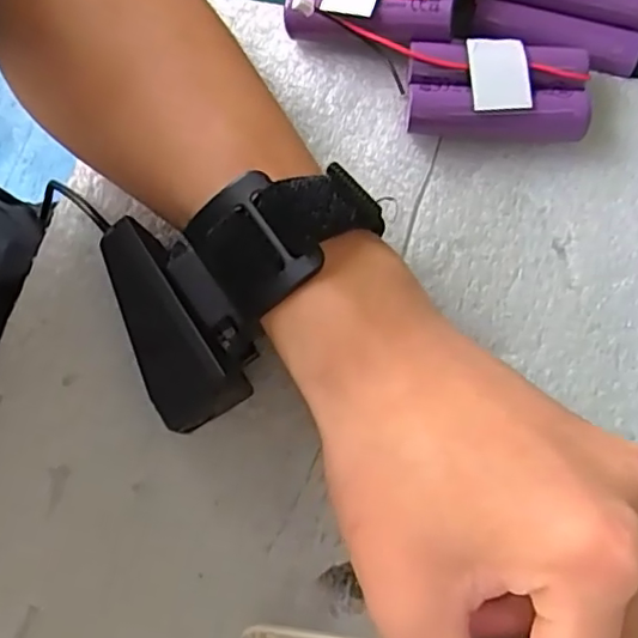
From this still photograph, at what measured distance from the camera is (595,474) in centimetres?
16.5

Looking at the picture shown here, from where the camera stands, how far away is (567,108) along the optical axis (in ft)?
0.817

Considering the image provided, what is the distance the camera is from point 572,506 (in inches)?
6.22

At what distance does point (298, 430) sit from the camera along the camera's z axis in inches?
9.48

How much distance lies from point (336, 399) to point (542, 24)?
0.183 m

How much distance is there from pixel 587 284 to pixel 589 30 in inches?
4.03

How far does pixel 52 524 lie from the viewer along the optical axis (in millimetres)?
236

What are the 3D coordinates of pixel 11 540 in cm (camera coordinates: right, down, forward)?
(-10.5, 7.5, 23.5)

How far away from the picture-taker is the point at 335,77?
0.884 ft

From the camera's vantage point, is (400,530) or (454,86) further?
(454,86)

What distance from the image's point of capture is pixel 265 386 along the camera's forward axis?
0.242 metres

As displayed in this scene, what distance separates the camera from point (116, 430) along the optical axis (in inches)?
9.60

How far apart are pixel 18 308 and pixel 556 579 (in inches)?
7.99

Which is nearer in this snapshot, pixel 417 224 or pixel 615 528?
pixel 615 528

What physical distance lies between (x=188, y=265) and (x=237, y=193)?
1.59 inches

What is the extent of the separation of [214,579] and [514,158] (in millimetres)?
187

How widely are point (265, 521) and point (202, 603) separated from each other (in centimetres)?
3.3

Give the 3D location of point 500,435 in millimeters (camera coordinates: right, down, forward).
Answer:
(44, 28, 170)

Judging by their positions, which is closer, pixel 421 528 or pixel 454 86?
pixel 421 528

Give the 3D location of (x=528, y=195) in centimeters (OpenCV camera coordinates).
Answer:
(7.9, -4.7, 25.7)

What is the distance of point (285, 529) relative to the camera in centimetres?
23.6
